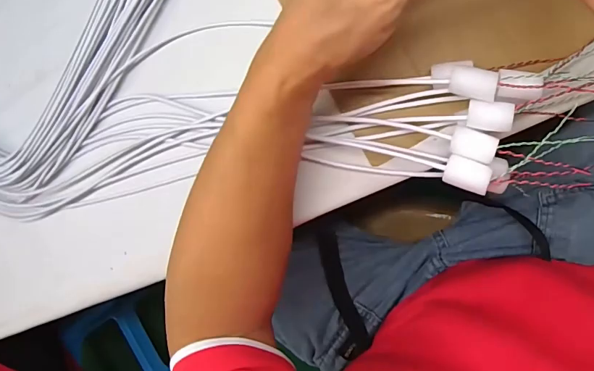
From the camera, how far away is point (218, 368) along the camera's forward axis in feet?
0.969

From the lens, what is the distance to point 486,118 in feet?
0.945

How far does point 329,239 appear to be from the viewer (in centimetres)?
53.0

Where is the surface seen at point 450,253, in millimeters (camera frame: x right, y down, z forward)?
(171, 79, 481)

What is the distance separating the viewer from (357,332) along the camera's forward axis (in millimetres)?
485

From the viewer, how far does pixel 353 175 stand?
353 millimetres

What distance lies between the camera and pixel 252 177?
28.1 cm

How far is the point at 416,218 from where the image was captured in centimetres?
62.0

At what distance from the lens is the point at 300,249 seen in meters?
0.528

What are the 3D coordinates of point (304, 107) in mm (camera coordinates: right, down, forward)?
(4, -46, 266)

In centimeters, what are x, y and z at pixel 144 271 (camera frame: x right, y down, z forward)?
(-15.1, 8.3, 41.0)

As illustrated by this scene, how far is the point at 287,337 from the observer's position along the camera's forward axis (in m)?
0.535
